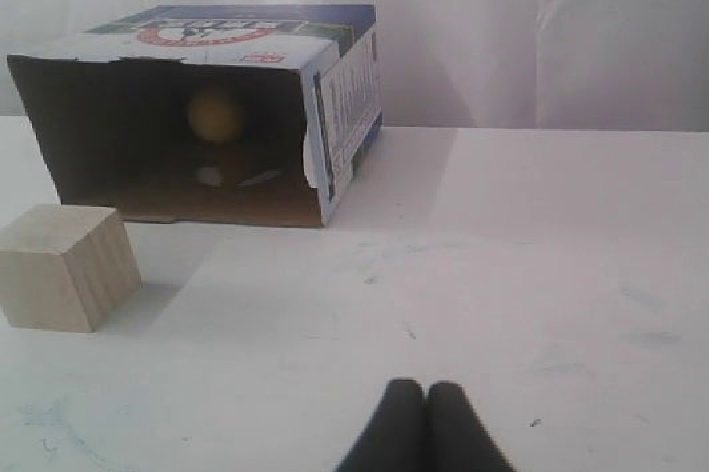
Figure out whether the cube seen at [69, 270] lies left or right of the hand.
=> Left, that's it.
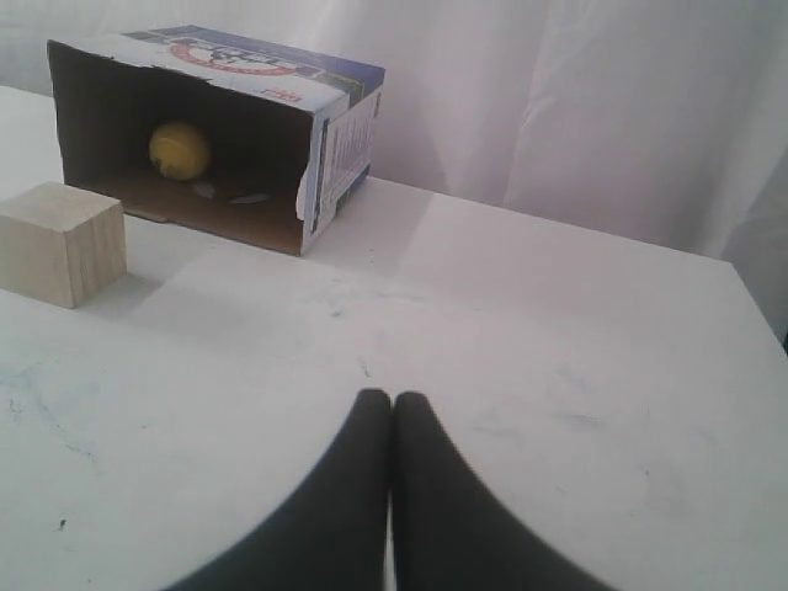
Figure out whether the cube seen at [62, 233] lies left or right of the hand.
=> Left, that's it.
